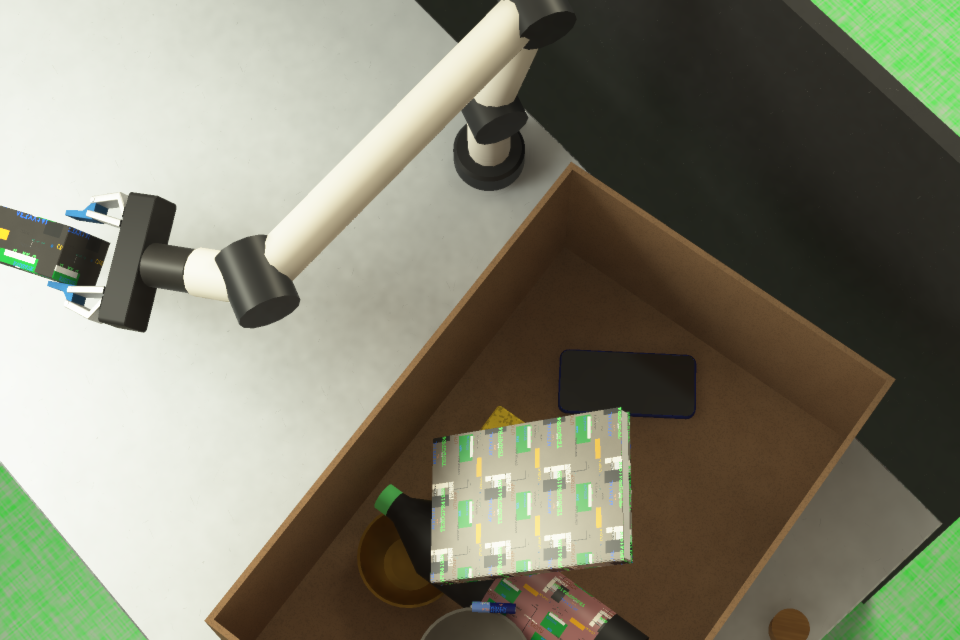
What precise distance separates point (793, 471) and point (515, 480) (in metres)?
0.377

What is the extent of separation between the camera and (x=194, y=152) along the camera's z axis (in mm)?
2086

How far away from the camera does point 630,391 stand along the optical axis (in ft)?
6.470

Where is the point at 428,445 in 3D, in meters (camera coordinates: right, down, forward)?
(-0.058, 0.140, 1.961)

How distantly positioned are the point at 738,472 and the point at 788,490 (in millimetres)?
58

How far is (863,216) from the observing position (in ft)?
6.121

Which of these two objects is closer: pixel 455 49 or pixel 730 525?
pixel 455 49

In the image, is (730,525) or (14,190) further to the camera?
(14,190)

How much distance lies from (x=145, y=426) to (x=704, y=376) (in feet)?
2.075

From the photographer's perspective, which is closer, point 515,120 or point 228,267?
point 228,267

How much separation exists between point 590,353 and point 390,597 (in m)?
0.357

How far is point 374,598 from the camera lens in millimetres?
1904

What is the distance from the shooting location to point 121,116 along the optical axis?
2.103 metres

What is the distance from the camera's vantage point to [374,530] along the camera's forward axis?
1899 millimetres

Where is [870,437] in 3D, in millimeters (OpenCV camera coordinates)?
(508, 153, 2284)

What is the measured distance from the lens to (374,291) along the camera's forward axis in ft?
6.647

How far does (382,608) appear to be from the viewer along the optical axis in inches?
74.83
